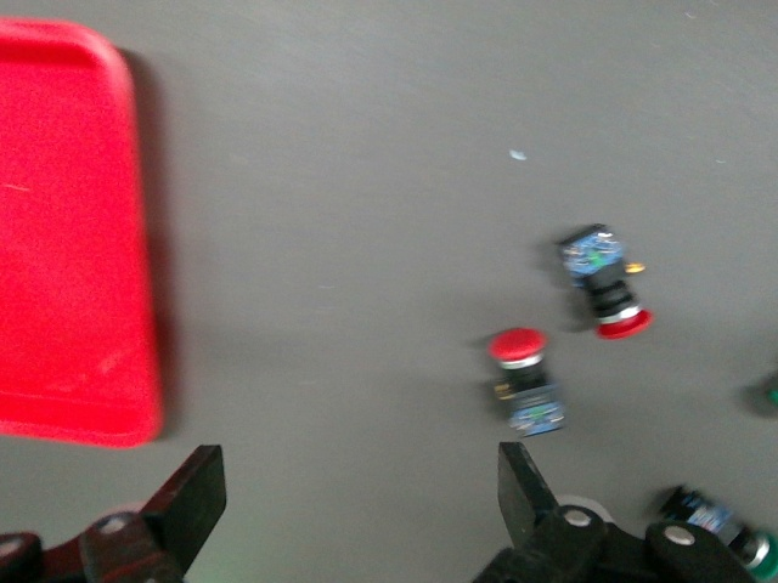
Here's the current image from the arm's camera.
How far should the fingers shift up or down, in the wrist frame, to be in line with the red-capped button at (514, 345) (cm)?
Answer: Up by 1 centimetre
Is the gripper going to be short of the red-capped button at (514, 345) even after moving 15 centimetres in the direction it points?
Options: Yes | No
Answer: Yes
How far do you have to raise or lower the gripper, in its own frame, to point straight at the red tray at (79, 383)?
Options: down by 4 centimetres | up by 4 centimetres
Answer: down by 4 centimetres
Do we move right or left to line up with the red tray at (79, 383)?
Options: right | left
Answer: left
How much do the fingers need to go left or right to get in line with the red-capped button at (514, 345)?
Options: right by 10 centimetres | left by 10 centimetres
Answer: right by 10 centimetres
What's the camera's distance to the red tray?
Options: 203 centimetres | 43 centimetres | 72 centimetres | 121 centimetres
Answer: 43 centimetres
